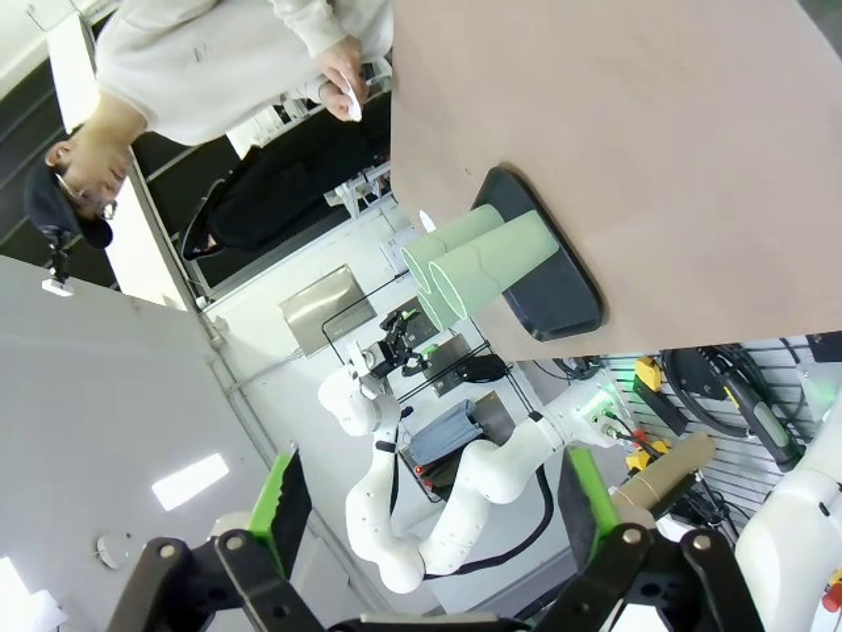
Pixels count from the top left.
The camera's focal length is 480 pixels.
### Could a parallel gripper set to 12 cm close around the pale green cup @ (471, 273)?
Yes.

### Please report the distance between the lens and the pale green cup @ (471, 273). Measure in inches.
About 22.3 in.

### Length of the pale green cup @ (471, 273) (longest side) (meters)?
About 0.163 m.

